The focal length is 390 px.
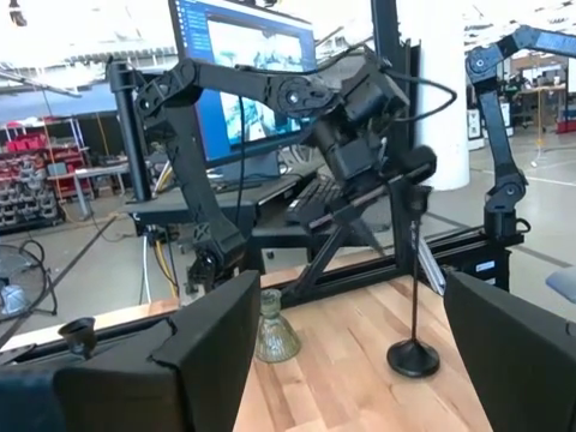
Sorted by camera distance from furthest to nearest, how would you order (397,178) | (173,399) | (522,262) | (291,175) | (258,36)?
(522,262), (291,175), (258,36), (397,178), (173,399)

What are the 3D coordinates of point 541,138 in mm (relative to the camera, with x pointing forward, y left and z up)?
(4682, -3235, 988)

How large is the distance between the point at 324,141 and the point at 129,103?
85.3 cm

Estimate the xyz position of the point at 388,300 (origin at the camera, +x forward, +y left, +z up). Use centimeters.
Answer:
(67.2, -17.8, -14.9)

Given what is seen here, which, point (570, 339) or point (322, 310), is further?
point (322, 310)

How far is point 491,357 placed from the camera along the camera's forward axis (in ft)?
0.261

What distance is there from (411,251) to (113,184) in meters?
5.590

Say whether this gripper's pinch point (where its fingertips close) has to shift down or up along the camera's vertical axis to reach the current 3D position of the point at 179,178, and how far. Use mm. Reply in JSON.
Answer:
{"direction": "up", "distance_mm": 81}

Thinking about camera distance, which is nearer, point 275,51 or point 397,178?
point 397,178

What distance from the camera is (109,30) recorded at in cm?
478.4

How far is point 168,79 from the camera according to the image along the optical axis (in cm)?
60.8

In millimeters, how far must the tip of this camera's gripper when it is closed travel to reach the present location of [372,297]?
611

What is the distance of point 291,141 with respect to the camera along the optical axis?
1181mm

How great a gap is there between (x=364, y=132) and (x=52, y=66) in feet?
18.037

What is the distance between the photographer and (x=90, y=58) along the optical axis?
16.005ft

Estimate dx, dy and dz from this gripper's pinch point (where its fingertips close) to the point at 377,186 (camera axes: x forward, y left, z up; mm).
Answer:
(370, -93, 57)

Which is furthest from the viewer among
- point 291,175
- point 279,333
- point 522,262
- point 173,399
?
point 522,262

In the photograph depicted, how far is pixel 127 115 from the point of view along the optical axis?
116.6 centimetres

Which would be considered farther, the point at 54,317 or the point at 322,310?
the point at 54,317

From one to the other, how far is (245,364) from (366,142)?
39.7 centimetres

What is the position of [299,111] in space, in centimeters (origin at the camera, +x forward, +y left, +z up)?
(51.2, -1.6, 13.8)

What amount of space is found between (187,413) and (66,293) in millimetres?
3721

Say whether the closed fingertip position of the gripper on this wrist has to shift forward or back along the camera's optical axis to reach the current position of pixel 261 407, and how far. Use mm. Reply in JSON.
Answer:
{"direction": "forward", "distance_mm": 367}

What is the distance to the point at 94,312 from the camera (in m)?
2.842

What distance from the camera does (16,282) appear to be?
118.70 inches

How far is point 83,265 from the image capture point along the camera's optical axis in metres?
3.912

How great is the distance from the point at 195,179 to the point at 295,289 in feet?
0.857
